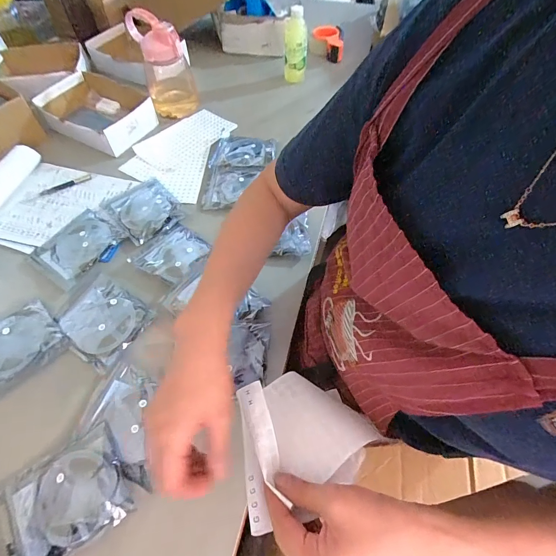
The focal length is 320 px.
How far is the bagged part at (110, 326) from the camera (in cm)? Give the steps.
Edge pixels: (129, 290), (75, 351)
True span ≈ 13.4 cm
Span in pixels = √((129 − 75)² + (351 − 290)²) = 81 px
Depth = focal length × true span ÷ span in pixels = 320 × 13.4 ÷ 81 = 52.9 cm
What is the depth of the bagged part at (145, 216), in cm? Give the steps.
Edge pixels: (117, 228), (169, 192)
True span ≈ 13.1 cm
Span in pixels = √((169 − 117)² + (228 − 192)²) = 63 px
Depth = focal length × true span ÷ span in pixels = 320 × 13.1 ÷ 63 = 66.5 cm
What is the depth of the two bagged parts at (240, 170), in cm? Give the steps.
Edge pixels: (266, 140), (203, 210)
True span ≈ 21.0 cm
Span in pixels = √((266 − 203)² + (210 − 140)²) = 94 px
Depth = focal length × true span ÷ span in pixels = 320 × 21.0 ÷ 94 = 71.5 cm
